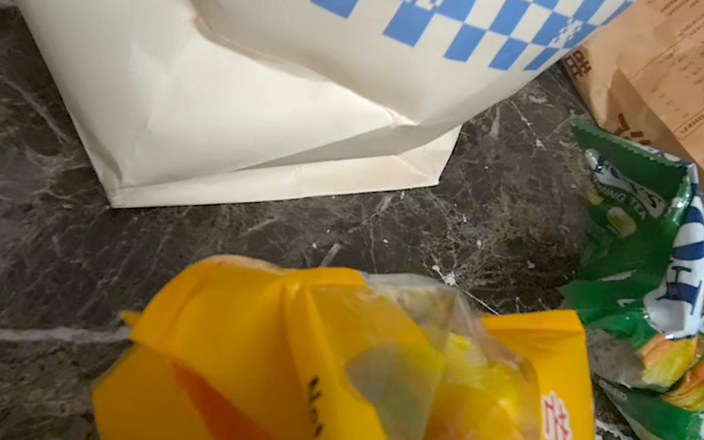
Tell me the distance from the camera to the spot at (72, 2).
A) 150 millimeters B) 294 millimeters
A)
Tell me the distance from the camera to the spot at (308, 99).
A) 170 millimeters B) 352 millimeters
A)
Tell me the distance from the camera to the spot at (58, 371).
A) 166 millimeters B) 253 millimeters
A)
Tell me the distance from the camera to the spot at (366, 127).
A) 183 millimeters B) 38 millimeters C) 83 millimeters D) 402 millimeters
A)
Tell me the distance from the camera to the spot at (577, 66).
A) 346 millimeters B) 189 millimeters C) 631 millimeters
A)
Tell me the distance from the camera to the spot at (474, 237).
A) 152 millimeters B) 472 millimeters C) 268 millimeters
C)
